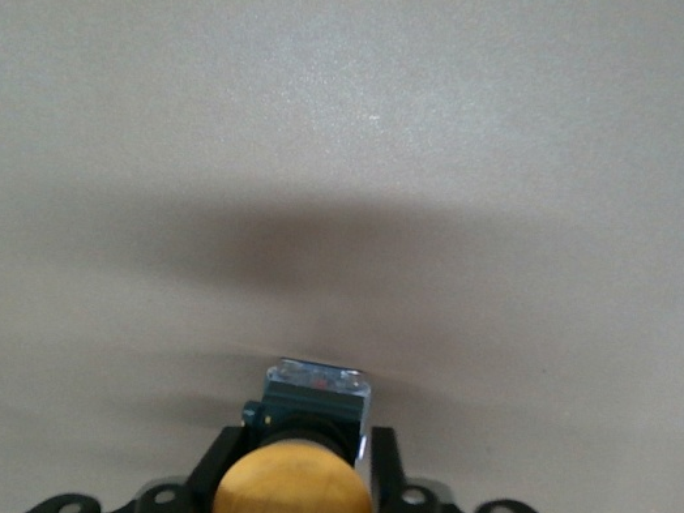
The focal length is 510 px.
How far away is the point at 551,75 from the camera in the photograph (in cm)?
17.1

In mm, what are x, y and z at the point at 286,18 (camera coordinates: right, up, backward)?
(-18, 79, -169)

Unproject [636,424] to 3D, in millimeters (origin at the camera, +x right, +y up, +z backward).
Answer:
(114, -65, -191)

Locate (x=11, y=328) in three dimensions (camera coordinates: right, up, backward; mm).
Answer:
(-125, -27, -188)

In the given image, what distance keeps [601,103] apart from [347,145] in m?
0.087

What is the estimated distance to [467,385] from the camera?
18.9cm

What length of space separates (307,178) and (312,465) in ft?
0.319

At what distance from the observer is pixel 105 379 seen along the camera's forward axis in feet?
0.626

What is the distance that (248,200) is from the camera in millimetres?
179

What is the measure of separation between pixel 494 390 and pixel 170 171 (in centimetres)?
14.3

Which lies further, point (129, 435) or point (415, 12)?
point (129, 435)

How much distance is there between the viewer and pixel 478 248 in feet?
0.593

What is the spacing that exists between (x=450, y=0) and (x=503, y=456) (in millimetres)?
166

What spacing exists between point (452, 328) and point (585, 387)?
0.057 m

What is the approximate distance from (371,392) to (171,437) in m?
0.080

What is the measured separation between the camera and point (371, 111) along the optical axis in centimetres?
17.4

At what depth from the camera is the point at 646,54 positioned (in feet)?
0.557

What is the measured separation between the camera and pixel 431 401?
19.0 centimetres

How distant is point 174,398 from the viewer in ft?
0.629

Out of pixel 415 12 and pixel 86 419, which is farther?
pixel 86 419

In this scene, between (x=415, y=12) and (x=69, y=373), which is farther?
(x=69, y=373)
